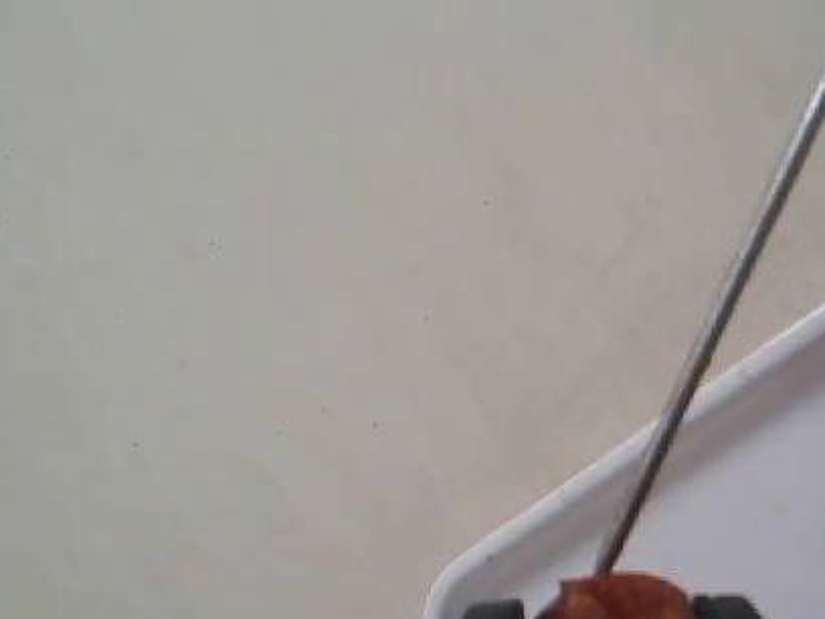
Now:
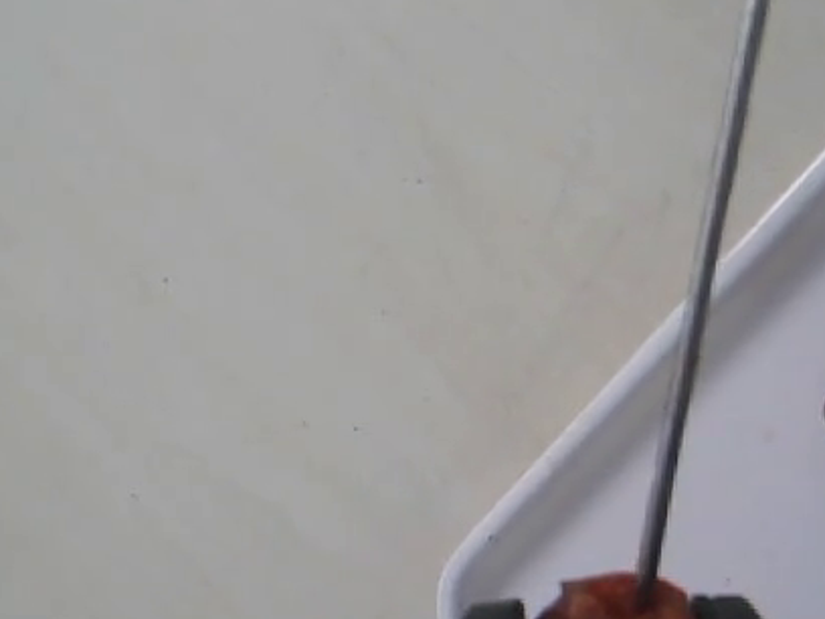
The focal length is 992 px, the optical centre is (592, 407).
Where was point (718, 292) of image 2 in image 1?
[758, 371]
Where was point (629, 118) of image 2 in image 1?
[704, 190]
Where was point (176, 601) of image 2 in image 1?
[159, 558]
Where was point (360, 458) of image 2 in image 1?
[374, 456]
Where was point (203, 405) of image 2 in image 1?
[226, 374]
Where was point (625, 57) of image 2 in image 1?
[712, 132]
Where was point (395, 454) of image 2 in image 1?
[409, 459]
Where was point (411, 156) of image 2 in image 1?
[484, 180]
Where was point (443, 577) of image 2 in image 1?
[436, 587]
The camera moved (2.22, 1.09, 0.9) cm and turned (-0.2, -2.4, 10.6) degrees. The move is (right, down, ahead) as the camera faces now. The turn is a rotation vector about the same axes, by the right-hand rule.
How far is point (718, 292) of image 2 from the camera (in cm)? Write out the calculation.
In image 1: (758, 371)
Lens distortion: small
Without the rotation = (758, 371) rotated by (0.2, 2.4, -10.6) degrees = (791, 333)
Shift in x = 791 - 718 = 73 px
Pixels from centre = 791 - 592 = 199 px
Depth = (focal length · move right - pixels from centre · move ahead) / shift = (992 · 2.22 - 199 · 0.9) / 73 = (2202.24 - 179.1) / 73 = 2023.14 / 73 = 27.7 cm
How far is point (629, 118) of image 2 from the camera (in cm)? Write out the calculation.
In image 1: (704, 190)
Lens distortion: small
Without the rotation = (704, 190) rotated by (0.2, 2.4, -10.6) degrees = (704, 164)
Shift in x = 704 - 629 = 75 px
Pixels from centre = 704 - 592 = 112 px
Depth = (focal length · move right - pixels from centre · move ahead) / shift = (992 · 2.22 - 112 · 0.9) / 75 = (2202.24 - 100.8) / 75 = 2101.44 / 75 = 28.0 cm
